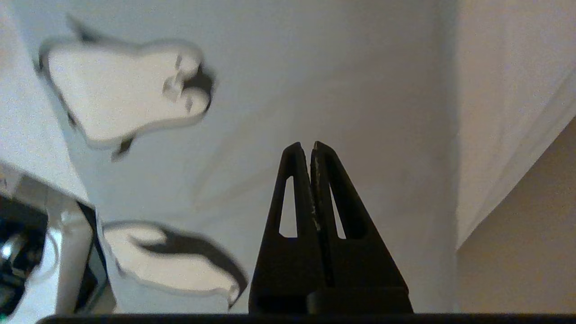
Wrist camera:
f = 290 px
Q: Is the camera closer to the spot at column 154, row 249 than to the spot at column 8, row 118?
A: yes
